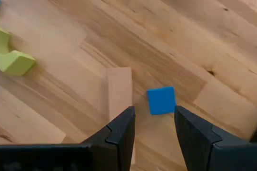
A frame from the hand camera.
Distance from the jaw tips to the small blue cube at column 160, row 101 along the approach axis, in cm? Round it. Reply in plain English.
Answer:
The approach-axis offset between the TCP and the small blue cube at column 160, row 101 is 7 centimeters.
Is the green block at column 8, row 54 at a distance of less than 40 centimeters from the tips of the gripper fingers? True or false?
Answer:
True
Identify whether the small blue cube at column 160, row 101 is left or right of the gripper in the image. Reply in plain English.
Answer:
Measured against the claw, the small blue cube at column 160, row 101 lies right.
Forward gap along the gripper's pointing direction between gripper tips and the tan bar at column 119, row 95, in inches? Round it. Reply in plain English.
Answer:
Depth-wise, along the approach, the tan bar at column 119, row 95 lies in front of the fingers by 4 inches.
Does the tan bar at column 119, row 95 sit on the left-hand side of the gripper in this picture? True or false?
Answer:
True
